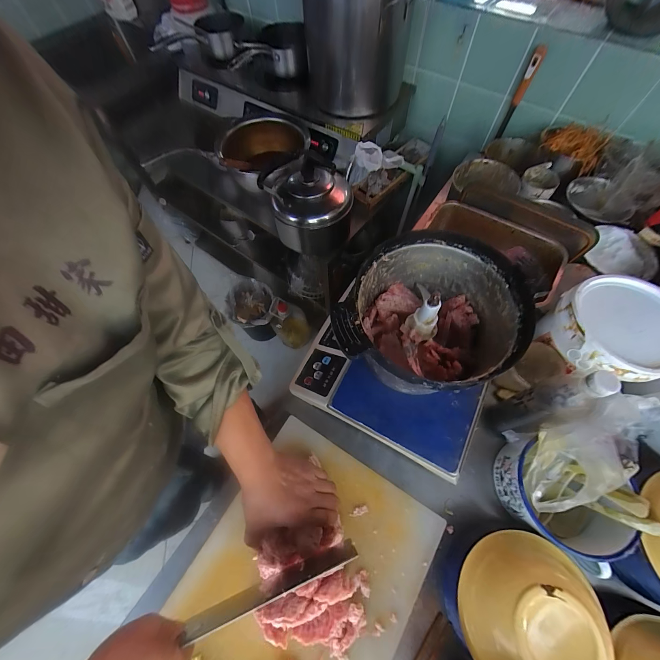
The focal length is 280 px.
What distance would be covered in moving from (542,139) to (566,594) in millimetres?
886

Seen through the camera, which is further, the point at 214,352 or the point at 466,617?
the point at 466,617

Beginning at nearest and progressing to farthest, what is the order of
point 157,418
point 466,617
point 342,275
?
point 157,418 → point 466,617 → point 342,275

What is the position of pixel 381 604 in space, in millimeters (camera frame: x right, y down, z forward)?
(80, 426, 432)

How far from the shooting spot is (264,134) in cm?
87.0

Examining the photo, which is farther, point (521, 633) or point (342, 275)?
point (342, 275)

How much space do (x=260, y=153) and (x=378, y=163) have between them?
0.406 meters

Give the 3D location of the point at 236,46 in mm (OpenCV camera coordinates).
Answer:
(-311, -946, 930)

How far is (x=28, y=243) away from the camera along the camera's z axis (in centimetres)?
15.3

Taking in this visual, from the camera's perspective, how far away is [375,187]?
0.836 meters

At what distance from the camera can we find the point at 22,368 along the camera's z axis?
5.51 inches

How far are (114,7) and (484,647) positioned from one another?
2.637 meters

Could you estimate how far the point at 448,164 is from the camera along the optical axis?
106.9 centimetres

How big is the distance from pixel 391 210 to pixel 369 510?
0.889 meters

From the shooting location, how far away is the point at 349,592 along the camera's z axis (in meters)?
0.404

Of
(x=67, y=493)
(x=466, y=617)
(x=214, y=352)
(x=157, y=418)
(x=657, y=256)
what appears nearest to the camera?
(x=67, y=493)

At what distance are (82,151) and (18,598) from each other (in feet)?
0.963

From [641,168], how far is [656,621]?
833 mm

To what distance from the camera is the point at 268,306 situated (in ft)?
4.057

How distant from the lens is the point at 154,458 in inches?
11.80

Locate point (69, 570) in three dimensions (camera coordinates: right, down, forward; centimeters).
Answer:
(-21.3, 19.6, 22.8)

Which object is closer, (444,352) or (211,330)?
(211,330)

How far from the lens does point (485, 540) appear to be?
16.75 inches
